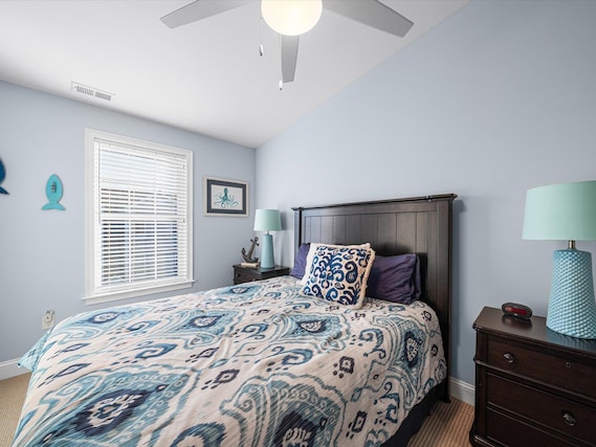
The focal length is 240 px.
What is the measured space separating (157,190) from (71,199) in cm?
79

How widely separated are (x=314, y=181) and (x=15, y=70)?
9.04ft

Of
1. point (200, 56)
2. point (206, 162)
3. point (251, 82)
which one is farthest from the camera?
point (206, 162)

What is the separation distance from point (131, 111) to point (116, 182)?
2.59 ft

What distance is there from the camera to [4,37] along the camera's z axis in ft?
5.22

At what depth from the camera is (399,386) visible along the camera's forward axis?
3.99 ft

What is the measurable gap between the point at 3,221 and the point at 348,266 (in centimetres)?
292

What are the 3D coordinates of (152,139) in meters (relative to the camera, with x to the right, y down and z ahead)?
(-1.73, -0.99, 2.82)

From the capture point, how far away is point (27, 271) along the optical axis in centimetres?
211

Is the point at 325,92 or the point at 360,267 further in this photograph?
the point at 325,92

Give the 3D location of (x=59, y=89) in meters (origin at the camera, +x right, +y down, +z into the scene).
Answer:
(-2.19, -1.23, 2.16)

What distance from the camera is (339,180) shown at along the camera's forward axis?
2.57 m

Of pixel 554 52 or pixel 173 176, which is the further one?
pixel 173 176

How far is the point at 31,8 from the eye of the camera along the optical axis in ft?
4.68

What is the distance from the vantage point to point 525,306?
4.66 ft

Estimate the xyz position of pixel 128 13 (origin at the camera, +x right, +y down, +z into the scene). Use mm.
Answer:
(-1075, -1329, 1502)

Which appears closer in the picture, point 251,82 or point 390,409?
point 390,409

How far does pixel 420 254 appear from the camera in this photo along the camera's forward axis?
188 cm

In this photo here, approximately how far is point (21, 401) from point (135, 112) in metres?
2.70

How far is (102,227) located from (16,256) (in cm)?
65

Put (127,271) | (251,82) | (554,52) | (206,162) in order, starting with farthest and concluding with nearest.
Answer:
(206,162) → (127,271) → (251,82) → (554,52)

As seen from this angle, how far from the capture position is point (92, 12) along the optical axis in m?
1.48

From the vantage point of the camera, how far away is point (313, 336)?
1.21 m
